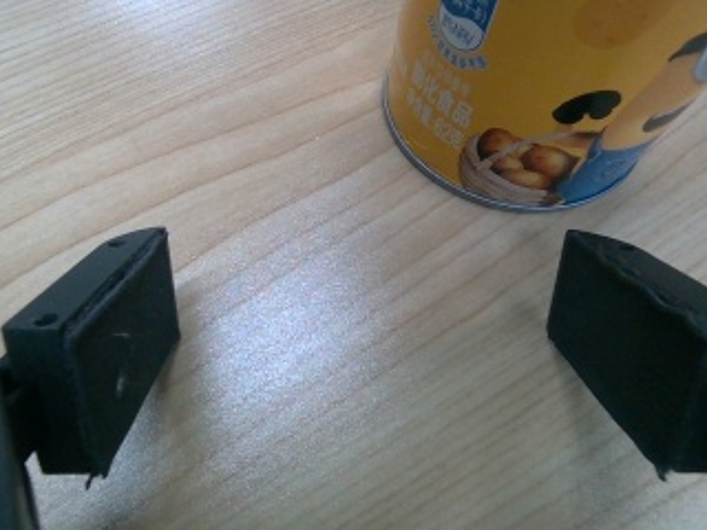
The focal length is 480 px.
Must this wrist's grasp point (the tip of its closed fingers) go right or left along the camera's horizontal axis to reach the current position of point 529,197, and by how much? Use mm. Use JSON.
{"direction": "right", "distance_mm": 34}

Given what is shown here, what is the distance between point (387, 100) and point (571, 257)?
2.48 inches

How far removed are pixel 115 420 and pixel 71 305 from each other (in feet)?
0.06

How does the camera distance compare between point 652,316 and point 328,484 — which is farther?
point 328,484

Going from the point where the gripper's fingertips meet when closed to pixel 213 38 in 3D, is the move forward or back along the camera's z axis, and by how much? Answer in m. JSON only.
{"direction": "forward", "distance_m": 0.020}

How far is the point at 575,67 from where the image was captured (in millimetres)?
77

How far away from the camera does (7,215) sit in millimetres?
106

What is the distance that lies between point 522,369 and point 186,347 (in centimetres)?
6.9

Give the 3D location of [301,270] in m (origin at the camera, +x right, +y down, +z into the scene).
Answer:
(-0.012, 0.001, 0.105)

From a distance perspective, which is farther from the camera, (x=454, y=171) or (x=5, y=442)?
(x=454, y=171)

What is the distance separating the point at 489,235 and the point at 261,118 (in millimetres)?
64

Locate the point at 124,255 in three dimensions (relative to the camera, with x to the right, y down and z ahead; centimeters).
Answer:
(-3.7, -0.2, 7.5)

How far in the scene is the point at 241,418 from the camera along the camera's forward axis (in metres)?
0.09

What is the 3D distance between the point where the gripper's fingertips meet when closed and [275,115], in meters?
0.05

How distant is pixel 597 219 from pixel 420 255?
0.143ft

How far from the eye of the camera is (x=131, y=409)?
72mm

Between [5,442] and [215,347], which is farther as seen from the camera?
[215,347]

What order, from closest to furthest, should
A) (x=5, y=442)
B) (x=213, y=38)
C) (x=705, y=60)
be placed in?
(x=5, y=442) → (x=705, y=60) → (x=213, y=38)

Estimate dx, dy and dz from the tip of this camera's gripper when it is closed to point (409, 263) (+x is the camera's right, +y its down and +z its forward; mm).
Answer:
(7, -7, -6)

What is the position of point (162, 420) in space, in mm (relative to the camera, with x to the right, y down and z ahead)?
(-37, 30, 90)

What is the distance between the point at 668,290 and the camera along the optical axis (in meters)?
0.06

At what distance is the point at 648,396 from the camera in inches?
2.53

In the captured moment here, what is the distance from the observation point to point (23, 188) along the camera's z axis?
4.29 inches

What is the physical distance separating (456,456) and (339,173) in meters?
0.07

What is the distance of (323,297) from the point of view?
103mm

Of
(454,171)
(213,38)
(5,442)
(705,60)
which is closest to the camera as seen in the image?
(5,442)

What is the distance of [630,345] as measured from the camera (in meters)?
0.07
